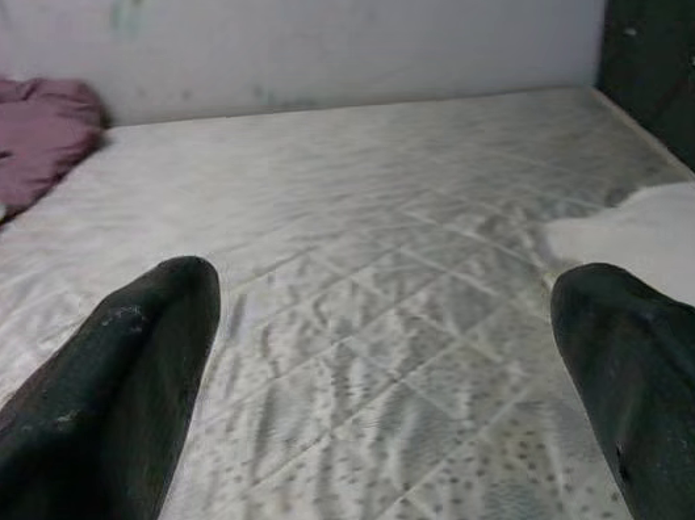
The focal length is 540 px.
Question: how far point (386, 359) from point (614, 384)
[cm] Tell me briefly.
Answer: They're about 52 cm apart.

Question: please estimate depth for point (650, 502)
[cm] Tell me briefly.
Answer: 7 cm, roughly.

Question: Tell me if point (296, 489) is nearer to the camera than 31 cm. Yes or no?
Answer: no

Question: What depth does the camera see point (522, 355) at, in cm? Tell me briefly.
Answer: Point (522, 355) sits about 58 cm away.

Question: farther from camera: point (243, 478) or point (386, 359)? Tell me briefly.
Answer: Point (386, 359) is the farther one.

